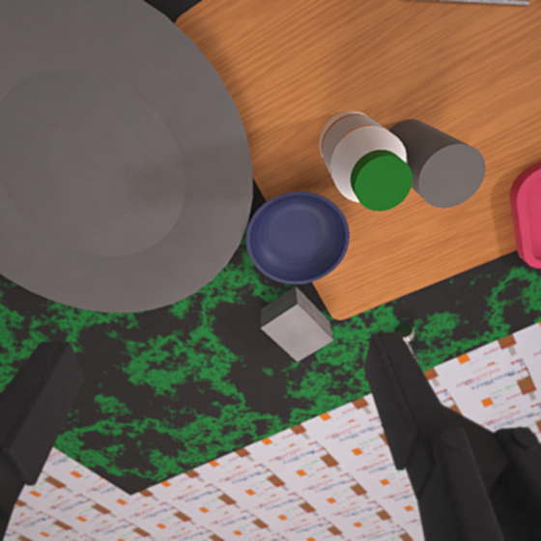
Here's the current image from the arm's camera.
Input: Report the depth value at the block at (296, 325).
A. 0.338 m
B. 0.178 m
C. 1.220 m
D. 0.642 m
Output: A
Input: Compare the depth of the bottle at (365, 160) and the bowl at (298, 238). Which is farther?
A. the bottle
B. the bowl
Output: B
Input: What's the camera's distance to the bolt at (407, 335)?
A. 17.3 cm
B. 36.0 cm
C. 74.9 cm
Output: B
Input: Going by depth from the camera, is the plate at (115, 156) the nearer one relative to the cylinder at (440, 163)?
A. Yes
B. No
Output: B
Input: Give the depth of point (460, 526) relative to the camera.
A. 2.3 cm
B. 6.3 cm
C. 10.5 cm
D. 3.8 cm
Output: B
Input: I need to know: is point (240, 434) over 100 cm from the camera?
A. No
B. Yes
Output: A
